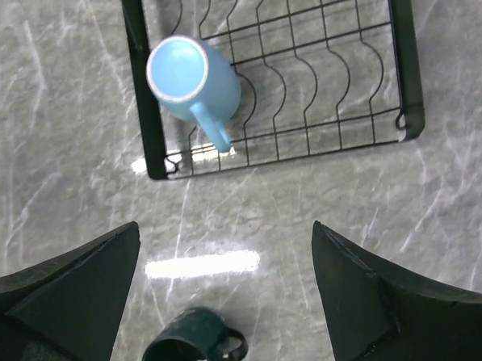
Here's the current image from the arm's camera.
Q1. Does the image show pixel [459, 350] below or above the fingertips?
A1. Below.

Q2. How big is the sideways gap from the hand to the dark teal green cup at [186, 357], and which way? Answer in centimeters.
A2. Left: 6 cm.

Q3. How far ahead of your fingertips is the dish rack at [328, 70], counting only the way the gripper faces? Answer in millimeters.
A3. 266 mm.

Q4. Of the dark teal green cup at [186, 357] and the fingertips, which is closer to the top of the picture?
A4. The fingertips.

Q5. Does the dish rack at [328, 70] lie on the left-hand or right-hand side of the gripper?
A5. Right.

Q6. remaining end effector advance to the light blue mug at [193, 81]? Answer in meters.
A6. 0.17 m.

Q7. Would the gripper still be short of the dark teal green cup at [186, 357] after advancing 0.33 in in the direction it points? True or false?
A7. True.

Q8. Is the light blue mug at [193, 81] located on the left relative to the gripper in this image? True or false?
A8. True.

